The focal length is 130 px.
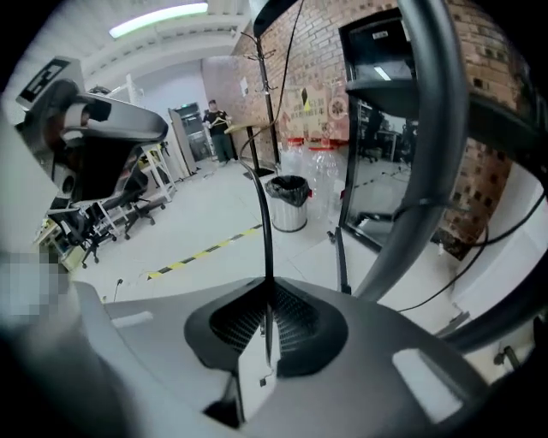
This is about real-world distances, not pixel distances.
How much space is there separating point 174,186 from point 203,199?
1.265 metres

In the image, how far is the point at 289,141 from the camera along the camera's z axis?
2.580 feet

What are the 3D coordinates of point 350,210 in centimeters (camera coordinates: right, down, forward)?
(39.7, -2.8, 59.3)

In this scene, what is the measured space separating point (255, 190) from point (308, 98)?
3.219 ft

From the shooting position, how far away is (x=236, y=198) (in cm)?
127.3

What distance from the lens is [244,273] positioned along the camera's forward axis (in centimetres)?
57.1

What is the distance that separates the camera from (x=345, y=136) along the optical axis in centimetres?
47.1

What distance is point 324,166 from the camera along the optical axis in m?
0.607

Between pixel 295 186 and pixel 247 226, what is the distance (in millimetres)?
412

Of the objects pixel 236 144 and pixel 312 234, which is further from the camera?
pixel 236 144

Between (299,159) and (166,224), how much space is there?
1310 mm

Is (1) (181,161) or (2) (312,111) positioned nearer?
(2) (312,111)

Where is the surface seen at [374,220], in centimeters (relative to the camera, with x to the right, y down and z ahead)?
(46.4, 2.1, 49.5)

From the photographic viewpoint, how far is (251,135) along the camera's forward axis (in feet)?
5.137

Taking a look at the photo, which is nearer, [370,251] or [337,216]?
[370,251]

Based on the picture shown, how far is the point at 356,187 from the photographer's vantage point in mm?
523

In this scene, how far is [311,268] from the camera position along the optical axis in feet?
1.779
